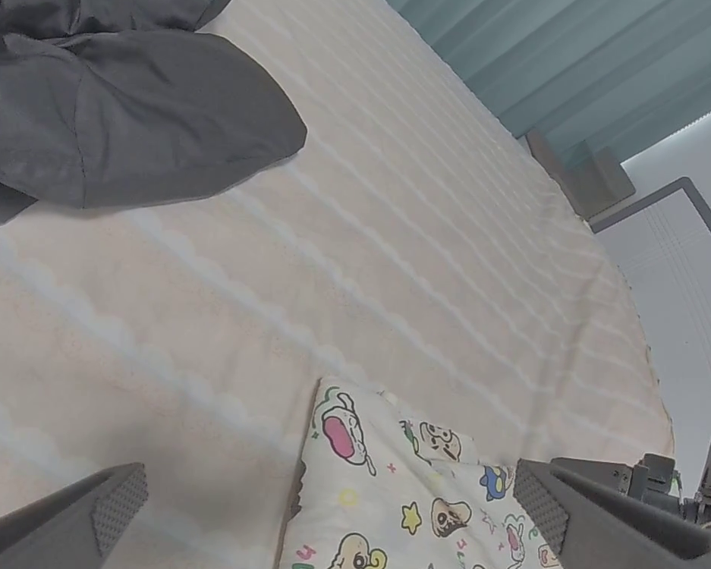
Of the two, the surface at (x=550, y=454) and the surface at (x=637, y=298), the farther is the surface at (x=637, y=298).
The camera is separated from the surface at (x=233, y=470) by 0.220 metres.
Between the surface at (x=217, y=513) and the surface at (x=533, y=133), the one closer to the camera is the surface at (x=217, y=513).
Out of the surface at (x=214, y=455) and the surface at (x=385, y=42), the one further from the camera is the surface at (x=385, y=42).
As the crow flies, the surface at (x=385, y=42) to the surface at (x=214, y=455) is 0.859 metres.
